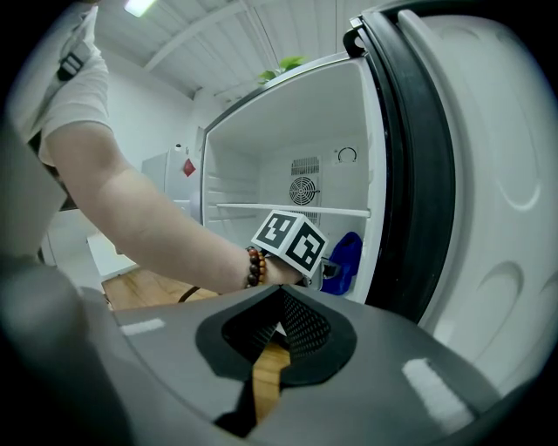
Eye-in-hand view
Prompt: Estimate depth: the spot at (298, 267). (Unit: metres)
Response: Approximately 0.166 metres.

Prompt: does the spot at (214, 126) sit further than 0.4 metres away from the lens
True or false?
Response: False.

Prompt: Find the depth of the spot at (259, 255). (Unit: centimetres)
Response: Approximately 18.2 centimetres.

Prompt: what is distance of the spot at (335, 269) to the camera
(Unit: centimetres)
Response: Approximately 24.1 centimetres.

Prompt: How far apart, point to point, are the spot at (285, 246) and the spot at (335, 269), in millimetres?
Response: Approximately 147 millimetres.

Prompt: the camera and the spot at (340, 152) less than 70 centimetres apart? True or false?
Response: True.

